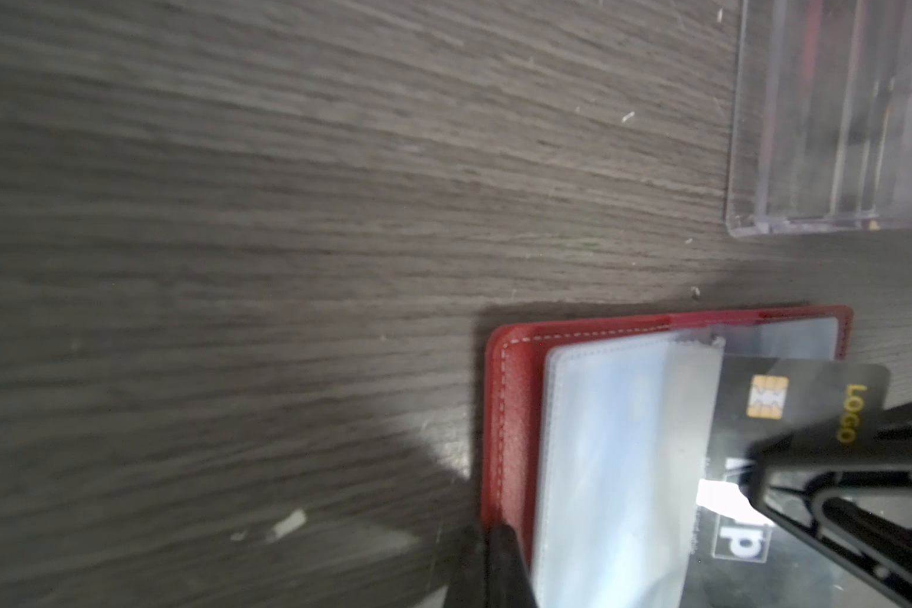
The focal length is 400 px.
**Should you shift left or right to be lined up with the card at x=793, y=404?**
Right

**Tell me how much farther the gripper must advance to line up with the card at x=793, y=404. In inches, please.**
Approximately 0.9 inches

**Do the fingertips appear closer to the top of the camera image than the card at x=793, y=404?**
No

